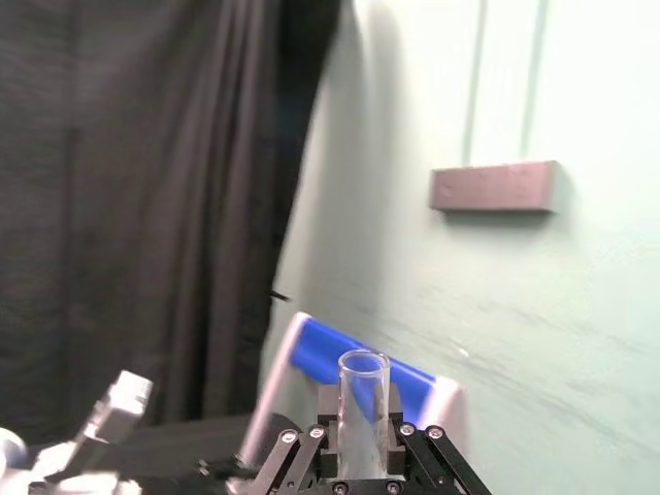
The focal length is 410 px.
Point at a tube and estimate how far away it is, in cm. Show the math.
Location: (365, 423)
Edge pixels: (339, 414), (388, 415)
Size in the image = √((388 - 339)² + (415 - 414)²) = 49 px
Real size ≈ 1.7 cm
Depth = focal length · real size / size in the image = 410 · 1.7 / 49 = 14.2 cm
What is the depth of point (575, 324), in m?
0.650
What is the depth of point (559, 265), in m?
0.679
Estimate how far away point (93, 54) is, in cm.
104.0
